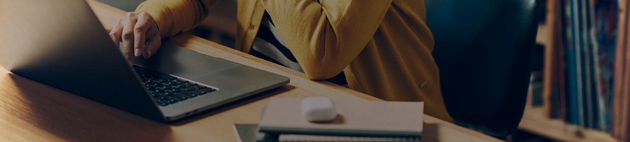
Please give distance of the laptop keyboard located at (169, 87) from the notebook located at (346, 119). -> about 359 millimetres
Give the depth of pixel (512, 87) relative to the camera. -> about 1131 millimetres
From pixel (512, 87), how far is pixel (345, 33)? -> about 514 millimetres
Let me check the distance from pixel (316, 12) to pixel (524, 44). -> about 552 millimetres
